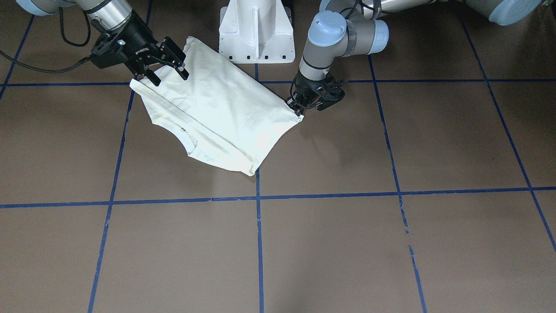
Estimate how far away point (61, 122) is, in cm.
90.9
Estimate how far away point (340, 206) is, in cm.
83.6
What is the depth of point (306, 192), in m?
0.84
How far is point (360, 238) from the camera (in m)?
0.80
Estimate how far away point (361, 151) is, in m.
0.91
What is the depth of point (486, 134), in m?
0.95
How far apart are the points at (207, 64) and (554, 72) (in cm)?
123.1
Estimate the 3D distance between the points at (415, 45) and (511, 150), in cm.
47.6
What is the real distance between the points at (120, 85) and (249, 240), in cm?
65.2
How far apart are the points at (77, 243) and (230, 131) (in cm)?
49.3
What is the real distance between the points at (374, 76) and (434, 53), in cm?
26.3
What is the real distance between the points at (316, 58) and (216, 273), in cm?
58.0
